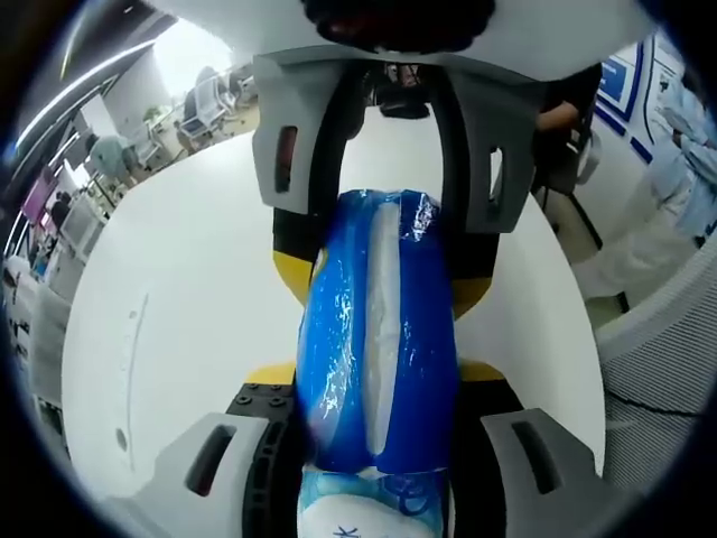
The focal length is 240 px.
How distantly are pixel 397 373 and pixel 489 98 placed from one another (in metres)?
0.09

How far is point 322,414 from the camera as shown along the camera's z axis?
66mm

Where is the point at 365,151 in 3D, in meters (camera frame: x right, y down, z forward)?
(-0.004, -0.167, 0.341)

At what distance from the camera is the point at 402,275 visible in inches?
3.54

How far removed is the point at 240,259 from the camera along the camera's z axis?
25.0cm

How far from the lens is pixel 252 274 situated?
23.7 centimetres

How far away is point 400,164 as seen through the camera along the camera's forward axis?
1.030 ft

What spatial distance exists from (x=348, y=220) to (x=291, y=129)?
4.7 centimetres

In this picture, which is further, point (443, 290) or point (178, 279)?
point (178, 279)

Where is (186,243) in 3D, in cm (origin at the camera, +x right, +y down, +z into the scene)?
(-27.6, -2.4, 28.3)

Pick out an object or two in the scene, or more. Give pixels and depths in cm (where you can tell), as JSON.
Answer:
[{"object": "round white table", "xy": [179, 291], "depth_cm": 23.5}, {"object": "mesh chair", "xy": [672, 358]}]

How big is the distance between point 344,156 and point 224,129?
3.31 metres

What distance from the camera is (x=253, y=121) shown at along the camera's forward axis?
2589 mm

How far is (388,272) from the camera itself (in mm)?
91

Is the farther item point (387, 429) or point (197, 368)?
point (197, 368)

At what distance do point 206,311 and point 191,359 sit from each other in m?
0.06

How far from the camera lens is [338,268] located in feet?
0.31

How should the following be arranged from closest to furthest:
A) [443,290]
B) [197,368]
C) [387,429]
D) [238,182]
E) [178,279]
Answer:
[387,429] → [443,290] → [197,368] → [178,279] → [238,182]
